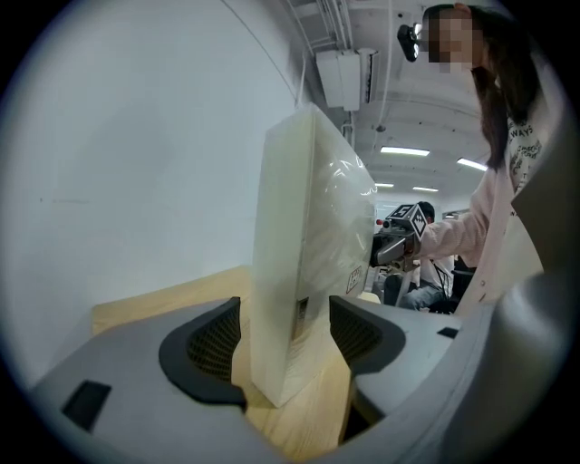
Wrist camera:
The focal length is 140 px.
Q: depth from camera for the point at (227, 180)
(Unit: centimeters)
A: Somewhere near 52.0 centimeters.
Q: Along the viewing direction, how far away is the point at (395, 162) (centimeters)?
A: It's about 409.6 centimeters away.
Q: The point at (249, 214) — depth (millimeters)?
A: Roughly 689 millimeters from the viewpoint.
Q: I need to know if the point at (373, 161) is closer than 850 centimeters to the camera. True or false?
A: true
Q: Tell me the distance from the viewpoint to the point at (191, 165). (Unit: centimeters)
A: Around 36.5 centimeters.
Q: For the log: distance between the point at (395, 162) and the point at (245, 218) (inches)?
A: That's roughly 237.3 inches.
